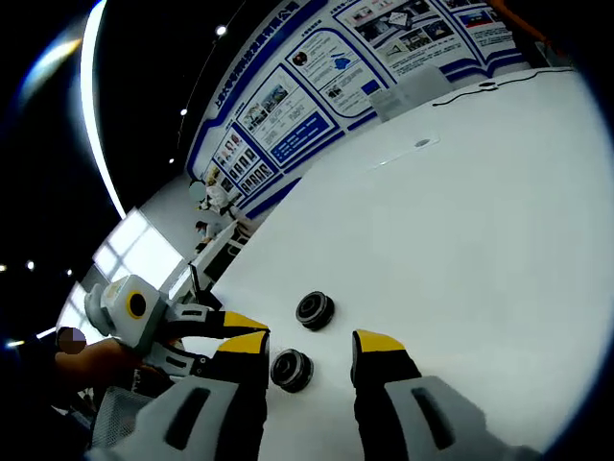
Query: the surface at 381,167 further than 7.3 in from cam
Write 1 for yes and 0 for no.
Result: 1
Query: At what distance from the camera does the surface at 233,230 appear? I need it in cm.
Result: approx. 204.8 cm
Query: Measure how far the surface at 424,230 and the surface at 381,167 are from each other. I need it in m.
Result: approx. 0.279 m
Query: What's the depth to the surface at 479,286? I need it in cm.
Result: approx. 11.3 cm
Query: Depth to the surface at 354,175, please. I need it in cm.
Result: approx. 51.8 cm
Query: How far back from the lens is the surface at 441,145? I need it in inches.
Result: approx. 12.2 in
